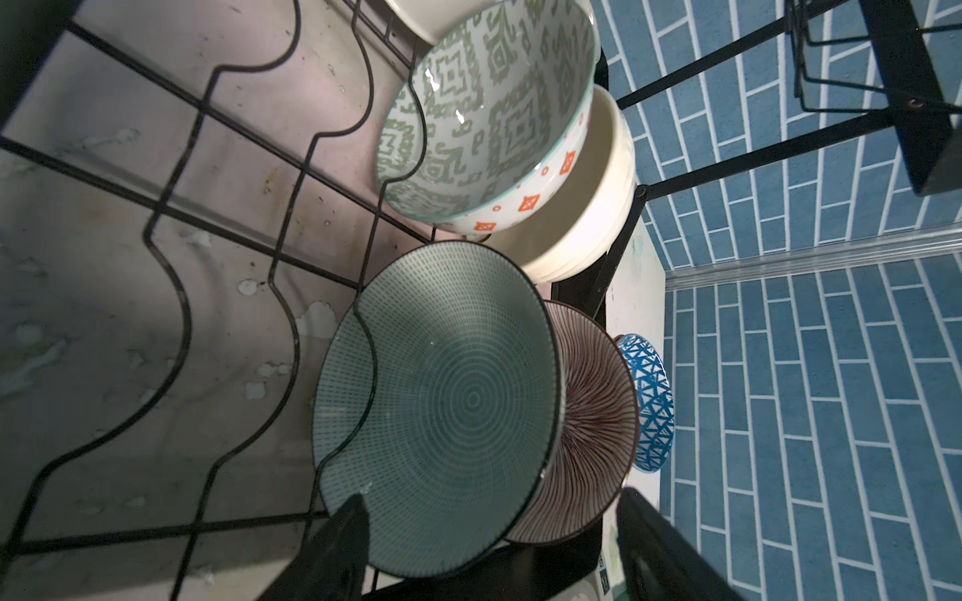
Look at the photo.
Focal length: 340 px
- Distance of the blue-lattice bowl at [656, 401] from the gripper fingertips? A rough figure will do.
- ~32 centimetres
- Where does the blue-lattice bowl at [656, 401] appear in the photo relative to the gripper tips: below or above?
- above
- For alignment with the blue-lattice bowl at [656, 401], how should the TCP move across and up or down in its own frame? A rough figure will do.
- 18 centimetres to the right and 15 centimetres down
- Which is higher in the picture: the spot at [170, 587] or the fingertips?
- the fingertips
